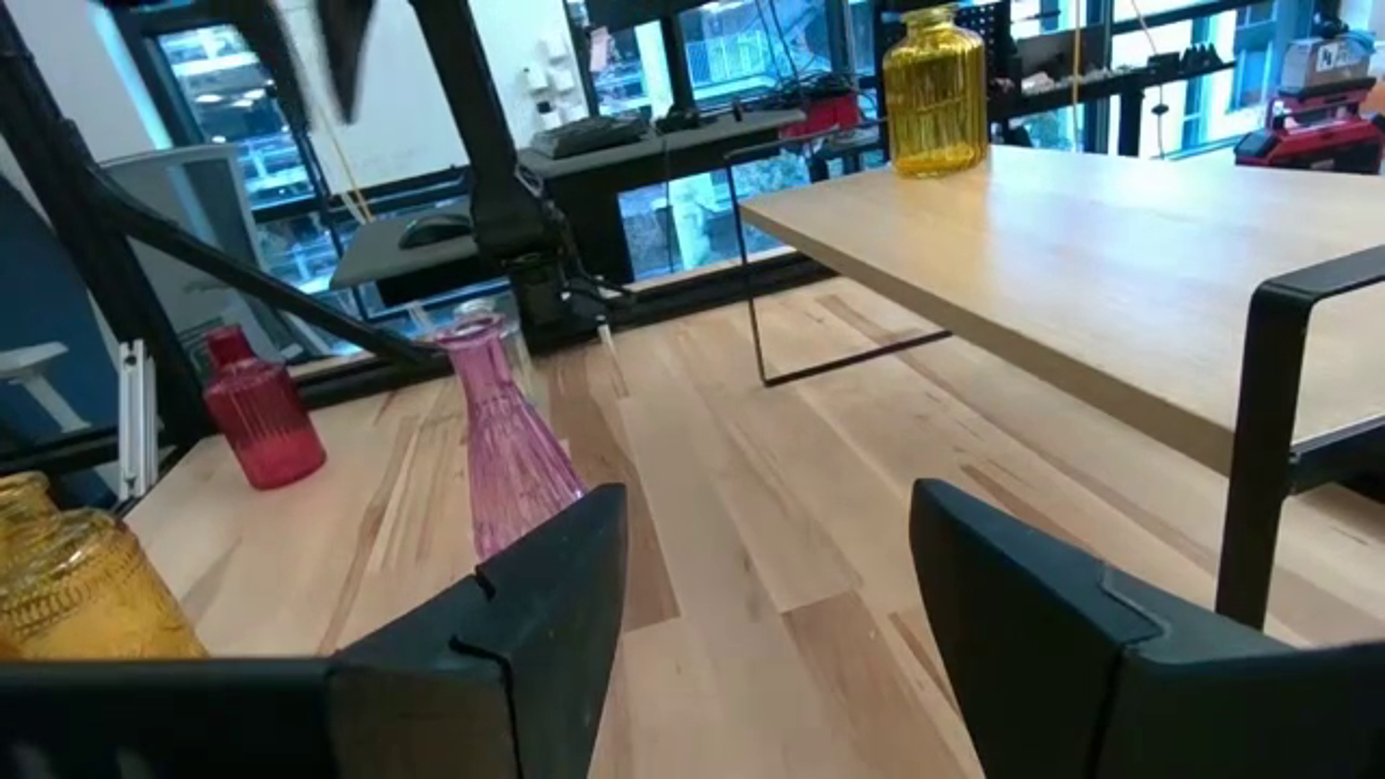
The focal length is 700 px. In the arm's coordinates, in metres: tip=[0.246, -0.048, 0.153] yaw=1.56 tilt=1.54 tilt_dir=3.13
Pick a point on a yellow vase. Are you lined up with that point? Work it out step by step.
Yellow vase: pixel (935, 61)
Going straight down, the gripper lands: below the image
Offset right in the image ≈ 0.140 m
Offset up in the image ≈ 0.369 m
Image right, in the arm's axes = (cos(yaw), sin(yaw)) = (cos(1.56), sin(1.56)) = (0.011, 1.000)
Image up, in the arm's axes = (-sin(yaw), cos(yaw)) = (-1.000, 0.011)
Move = offset right × image right + offset up × image up = 0.140 × (0.011, 1.000) + 0.369 × (-1.000, 0.011) = (-0.367, 0.144) m
New position = tip + move = (0.246, -0.048) + (-0.367, 0.144) = (-0.121, 0.096) m
Distance to move = √((-0.367)² + 0.144²) = 0.394 m
Lined up (within 0.02 m)? 0.394 ≥ 0.02, so no
